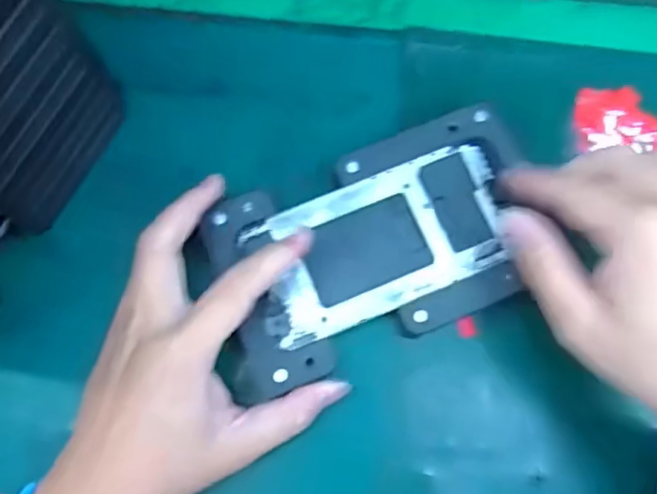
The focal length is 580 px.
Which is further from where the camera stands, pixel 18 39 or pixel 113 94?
pixel 113 94

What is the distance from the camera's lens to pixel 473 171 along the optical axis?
1.126ft

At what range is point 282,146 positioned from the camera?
366 mm

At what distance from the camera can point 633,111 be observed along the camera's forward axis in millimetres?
368

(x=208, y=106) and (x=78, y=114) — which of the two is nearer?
(x=78, y=114)

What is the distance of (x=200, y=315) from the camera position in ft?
0.921

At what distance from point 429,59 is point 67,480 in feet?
1.049

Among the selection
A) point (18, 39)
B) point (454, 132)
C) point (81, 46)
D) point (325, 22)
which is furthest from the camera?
point (325, 22)

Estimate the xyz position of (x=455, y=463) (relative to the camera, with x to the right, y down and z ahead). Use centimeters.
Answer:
(7.3, 12.5, 33.7)

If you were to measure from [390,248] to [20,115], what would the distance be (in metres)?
0.203

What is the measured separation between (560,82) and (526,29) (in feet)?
0.149

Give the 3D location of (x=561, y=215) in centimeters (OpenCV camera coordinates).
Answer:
(10.8, -1.5, 27.0)

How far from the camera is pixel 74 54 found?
302 millimetres

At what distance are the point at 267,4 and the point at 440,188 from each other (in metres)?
0.178

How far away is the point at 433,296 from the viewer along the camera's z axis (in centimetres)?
32.3

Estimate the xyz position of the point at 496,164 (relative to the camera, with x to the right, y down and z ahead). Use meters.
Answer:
(0.098, -0.048, 0.341)

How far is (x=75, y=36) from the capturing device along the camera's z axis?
30.1 cm

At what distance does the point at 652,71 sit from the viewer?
1.283 feet

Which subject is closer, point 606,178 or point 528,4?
point 606,178

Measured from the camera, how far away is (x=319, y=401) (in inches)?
11.85

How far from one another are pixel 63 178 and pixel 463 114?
0.238 metres

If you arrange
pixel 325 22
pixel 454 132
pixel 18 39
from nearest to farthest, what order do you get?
1. pixel 18 39
2. pixel 454 132
3. pixel 325 22

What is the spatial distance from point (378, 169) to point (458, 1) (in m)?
0.148
